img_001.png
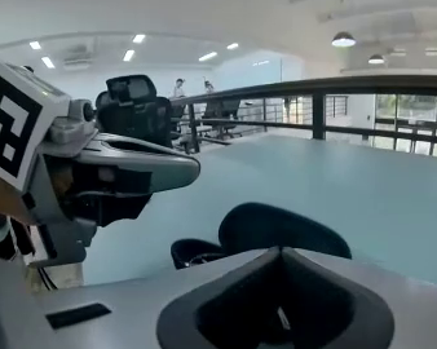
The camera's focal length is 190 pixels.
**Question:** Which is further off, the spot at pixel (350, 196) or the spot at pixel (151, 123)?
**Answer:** the spot at pixel (151, 123)

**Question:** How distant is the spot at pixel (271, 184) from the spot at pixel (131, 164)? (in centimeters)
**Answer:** 31.9 cm

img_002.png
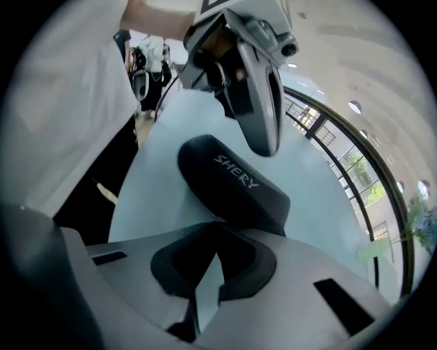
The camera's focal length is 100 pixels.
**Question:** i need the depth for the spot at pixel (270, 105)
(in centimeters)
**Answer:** 6.8 cm

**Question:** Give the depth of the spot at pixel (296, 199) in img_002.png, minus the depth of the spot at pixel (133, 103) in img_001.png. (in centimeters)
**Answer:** -102.7 cm

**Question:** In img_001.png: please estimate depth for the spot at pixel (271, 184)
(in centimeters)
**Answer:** 41.4 cm

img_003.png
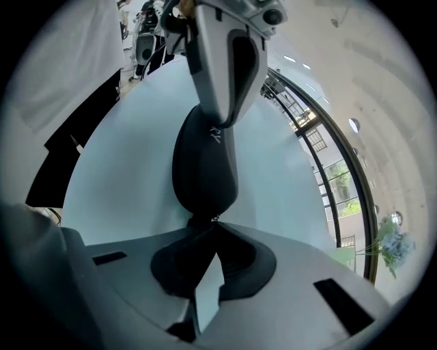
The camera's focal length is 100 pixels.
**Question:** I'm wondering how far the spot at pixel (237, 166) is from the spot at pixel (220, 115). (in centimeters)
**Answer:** 11.1 cm

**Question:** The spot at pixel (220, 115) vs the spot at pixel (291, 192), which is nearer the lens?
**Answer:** the spot at pixel (220, 115)

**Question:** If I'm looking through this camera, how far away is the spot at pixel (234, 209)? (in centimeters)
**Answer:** 13.7 cm

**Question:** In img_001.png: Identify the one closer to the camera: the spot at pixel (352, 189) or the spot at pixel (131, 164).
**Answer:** the spot at pixel (131, 164)

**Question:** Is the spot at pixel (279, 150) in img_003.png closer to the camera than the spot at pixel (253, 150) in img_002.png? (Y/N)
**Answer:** N

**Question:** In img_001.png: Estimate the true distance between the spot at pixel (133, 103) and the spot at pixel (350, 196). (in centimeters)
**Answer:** 128.2 cm

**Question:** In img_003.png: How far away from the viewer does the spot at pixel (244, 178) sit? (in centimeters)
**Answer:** 17.1 cm

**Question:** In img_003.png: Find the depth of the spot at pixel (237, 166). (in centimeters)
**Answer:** 17.6 cm

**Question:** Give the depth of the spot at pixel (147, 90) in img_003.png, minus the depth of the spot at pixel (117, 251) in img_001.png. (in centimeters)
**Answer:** -13.2 cm

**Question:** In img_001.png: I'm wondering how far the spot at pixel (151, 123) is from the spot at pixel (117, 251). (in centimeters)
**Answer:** 115.8 cm

